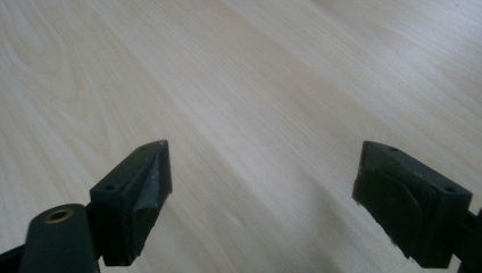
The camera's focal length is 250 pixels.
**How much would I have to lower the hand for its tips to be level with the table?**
around 0.8 inches

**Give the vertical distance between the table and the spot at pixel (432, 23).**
around 0.0 inches

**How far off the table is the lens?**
around 4.9 inches

